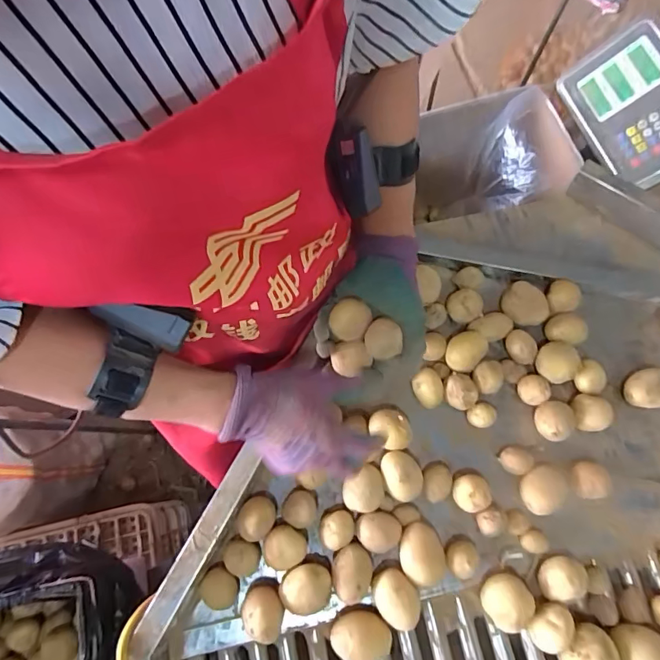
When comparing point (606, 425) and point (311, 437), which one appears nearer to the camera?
point (311, 437)

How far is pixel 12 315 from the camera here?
0.30 meters

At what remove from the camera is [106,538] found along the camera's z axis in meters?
0.93

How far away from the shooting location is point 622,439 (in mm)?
544

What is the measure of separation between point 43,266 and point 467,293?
0.46 meters

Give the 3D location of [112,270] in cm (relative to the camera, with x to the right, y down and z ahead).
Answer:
(-11.7, -3.2, 24.8)

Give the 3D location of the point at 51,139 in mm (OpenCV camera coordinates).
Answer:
(-119, -81, 196)

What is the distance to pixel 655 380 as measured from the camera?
538mm

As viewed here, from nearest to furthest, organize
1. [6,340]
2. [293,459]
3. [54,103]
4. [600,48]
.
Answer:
[54,103], [6,340], [293,459], [600,48]

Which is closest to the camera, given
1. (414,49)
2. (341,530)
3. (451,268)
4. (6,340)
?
(6,340)

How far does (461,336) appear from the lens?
0.56 metres

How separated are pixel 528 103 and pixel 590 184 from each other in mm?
245

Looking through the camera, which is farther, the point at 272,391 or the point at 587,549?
the point at 587,549

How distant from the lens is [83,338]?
0.34 meters

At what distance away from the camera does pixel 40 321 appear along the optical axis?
0.32 metres

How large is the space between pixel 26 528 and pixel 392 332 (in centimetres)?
93.5

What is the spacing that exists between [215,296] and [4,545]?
0.99 meters

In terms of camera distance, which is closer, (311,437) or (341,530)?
(311,437)

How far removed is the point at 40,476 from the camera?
93.4 centimetres

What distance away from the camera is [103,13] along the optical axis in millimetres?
178

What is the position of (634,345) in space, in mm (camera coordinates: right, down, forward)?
(393, 20, 593)

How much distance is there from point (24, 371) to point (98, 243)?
0.15 m

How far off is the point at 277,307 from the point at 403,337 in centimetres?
13.8
